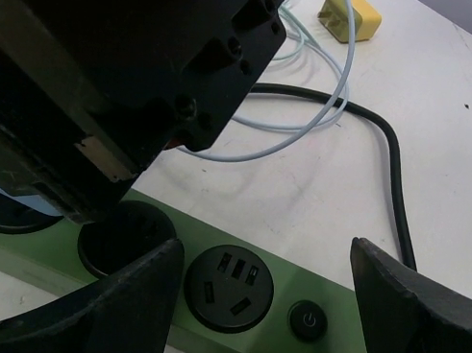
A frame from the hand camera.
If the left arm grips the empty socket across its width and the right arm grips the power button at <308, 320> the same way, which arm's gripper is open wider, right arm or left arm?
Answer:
left arm
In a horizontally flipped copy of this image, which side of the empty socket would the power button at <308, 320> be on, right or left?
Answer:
left
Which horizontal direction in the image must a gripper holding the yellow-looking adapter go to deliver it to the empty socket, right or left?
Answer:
left
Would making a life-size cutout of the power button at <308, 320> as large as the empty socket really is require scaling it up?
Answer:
yes
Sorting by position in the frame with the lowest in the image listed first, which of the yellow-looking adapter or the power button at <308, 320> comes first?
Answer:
the power button
